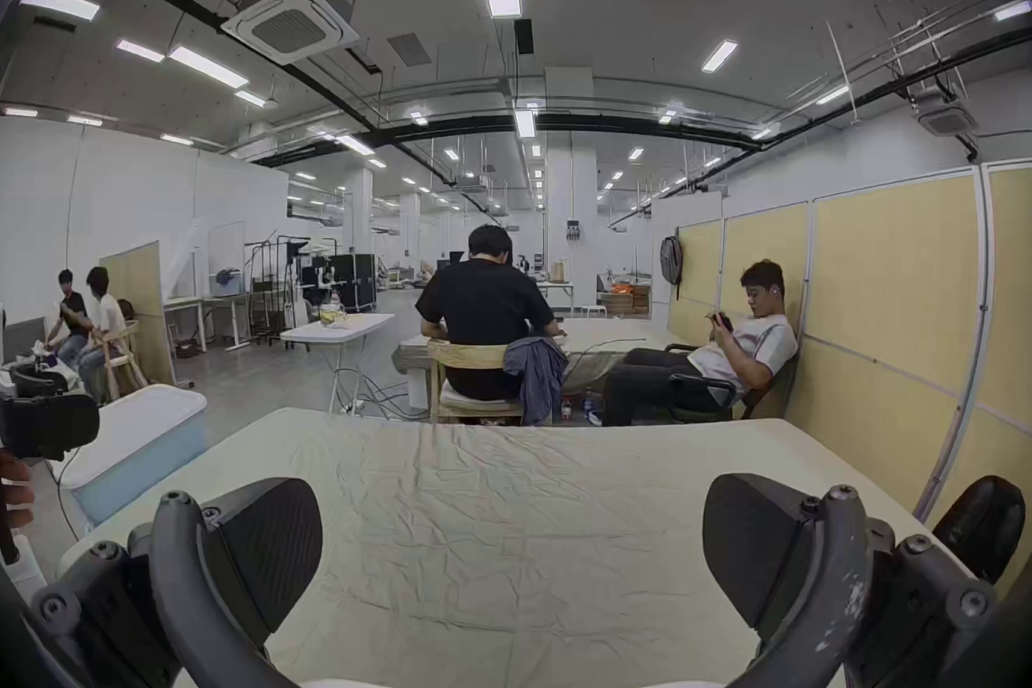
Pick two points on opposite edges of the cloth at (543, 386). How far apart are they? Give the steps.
Actual size ≈ 34.0 cm
Endpoints: (527, 337), (553, 414)
Size in pixels = √((553 - 527)² + (414 - 337)²) = 81 px
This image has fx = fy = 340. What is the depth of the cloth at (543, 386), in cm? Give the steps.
Distance from the camera = focal length · actual size / size in pixels = 340 · 34.0 / 81 = 142.7 cm
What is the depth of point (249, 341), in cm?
401.2
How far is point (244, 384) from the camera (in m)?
2.540
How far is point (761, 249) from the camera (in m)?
1.687
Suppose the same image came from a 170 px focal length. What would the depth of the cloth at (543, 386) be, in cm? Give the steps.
Distance from the camera = focal length · actual size / size in pixels = 170 · 34.0 / 81 = 71.4 cm
